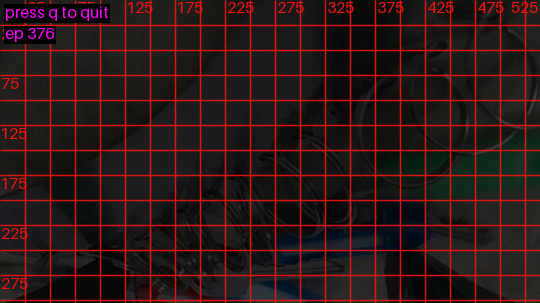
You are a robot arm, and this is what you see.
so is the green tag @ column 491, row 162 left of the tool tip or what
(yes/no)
no
